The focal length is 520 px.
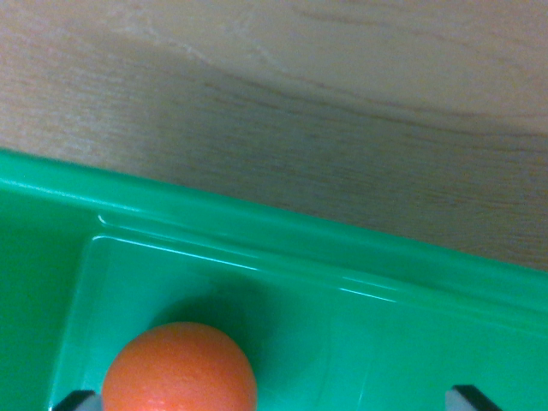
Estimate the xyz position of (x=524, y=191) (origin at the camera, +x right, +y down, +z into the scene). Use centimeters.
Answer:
(13.7, -1.1, 29.4)

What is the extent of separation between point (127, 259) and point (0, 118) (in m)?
0.104

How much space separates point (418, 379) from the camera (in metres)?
0.290

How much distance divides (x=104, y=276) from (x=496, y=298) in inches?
8.06

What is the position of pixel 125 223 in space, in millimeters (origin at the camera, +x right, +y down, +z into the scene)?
(-83, 6, 285)

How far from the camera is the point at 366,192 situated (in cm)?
29.3

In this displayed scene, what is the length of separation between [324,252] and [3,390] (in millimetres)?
183

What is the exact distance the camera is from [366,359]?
0.290 meters

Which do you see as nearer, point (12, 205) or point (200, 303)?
point (12, 205)

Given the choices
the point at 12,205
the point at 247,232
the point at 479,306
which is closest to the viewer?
the point at 247,232

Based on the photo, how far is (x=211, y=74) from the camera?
0.954 feet

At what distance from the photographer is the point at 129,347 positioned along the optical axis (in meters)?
0.243

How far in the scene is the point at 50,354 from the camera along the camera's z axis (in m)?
0.283

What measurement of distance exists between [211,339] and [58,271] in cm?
9.1

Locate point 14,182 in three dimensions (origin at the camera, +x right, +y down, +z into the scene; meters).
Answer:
(-0.079, -0.009, 0.159)

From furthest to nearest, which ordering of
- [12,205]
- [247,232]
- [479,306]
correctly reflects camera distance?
[479,306] → [12,205] → [247,232]

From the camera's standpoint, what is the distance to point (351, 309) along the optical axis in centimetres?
29.0

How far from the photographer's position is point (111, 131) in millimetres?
291

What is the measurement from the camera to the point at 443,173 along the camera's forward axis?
0.963ft

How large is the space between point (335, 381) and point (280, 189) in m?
0.110

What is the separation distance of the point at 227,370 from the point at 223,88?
0.150 metres

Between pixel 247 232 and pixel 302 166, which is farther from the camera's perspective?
pixel 302 166

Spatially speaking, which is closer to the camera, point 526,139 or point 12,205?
point 12,205
